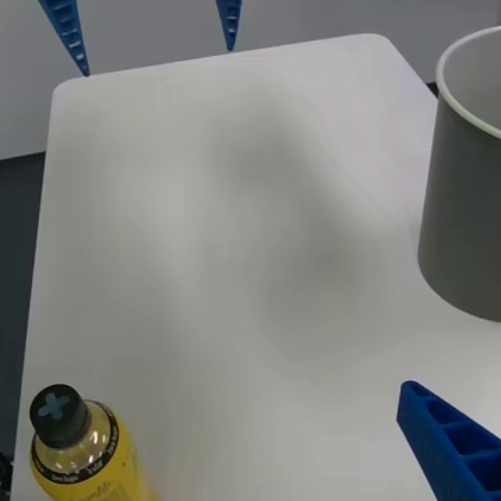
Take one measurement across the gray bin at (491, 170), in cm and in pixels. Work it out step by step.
Physical size ≈ 27.7 cm
Edges: (478, 32), (478, 317)
Apparent size = 317 - 32 = 285 px
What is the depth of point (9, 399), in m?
1.384
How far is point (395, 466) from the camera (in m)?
0.467
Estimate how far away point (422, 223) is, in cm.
59.7
